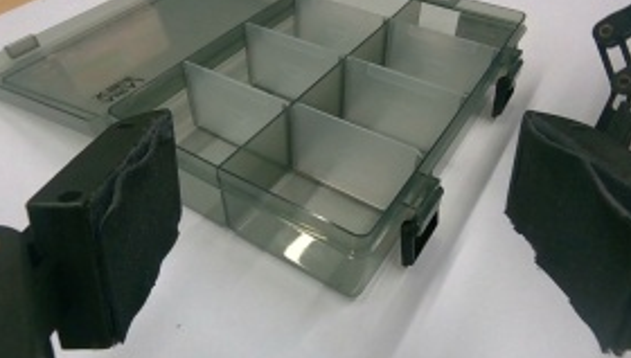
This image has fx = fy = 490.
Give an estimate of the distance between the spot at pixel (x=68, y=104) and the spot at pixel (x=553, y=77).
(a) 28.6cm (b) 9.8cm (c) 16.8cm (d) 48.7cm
(a) 28.6cm
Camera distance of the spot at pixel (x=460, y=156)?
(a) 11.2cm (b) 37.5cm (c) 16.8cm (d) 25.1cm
(d) 25.1cm
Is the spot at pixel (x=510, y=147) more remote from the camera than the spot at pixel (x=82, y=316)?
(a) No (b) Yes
(b) Yes
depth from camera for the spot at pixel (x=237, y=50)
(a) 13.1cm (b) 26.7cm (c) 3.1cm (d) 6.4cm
(b) 26.7cm
